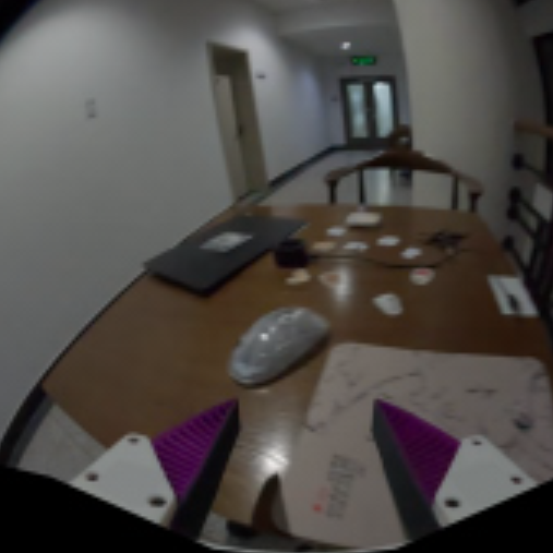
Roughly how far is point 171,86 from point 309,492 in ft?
10.267

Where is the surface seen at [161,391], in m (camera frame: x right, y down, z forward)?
(-0.134, 0.127, 0.291)

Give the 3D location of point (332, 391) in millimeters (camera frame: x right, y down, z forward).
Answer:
(52, 110, 257)

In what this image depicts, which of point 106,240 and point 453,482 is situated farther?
point 106,240

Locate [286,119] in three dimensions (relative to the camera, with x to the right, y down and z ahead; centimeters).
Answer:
(11.3, -285.4, 463.2)

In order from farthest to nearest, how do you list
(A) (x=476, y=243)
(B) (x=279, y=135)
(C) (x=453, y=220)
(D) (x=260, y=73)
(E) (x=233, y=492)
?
(B) (x=279, y=135)
(D) (x=260, y=73)
(C) (x=453, y=220)
(A) (x=476, y=243)
(E) (x=233, y=492)

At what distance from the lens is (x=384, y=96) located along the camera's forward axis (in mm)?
5648

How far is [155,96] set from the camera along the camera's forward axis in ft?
6.851

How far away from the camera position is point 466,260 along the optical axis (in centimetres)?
41.0

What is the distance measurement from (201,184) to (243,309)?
9.157 ft

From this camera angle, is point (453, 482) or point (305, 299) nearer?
point (453, 482)

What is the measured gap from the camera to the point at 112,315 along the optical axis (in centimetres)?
45.5

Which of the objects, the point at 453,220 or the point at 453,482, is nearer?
the point at 453,482

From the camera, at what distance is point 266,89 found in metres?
3.982

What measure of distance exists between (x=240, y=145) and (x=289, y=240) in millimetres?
4292

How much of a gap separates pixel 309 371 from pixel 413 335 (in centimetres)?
12.8

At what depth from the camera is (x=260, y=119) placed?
3.959 metres

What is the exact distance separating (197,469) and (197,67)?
3.545 meters

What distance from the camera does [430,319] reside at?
31.3 centimetres

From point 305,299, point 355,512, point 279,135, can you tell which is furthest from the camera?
point 279,135

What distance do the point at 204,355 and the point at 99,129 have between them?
7.377 ft

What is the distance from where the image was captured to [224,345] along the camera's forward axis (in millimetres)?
343

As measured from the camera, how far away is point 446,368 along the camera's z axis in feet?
0.805
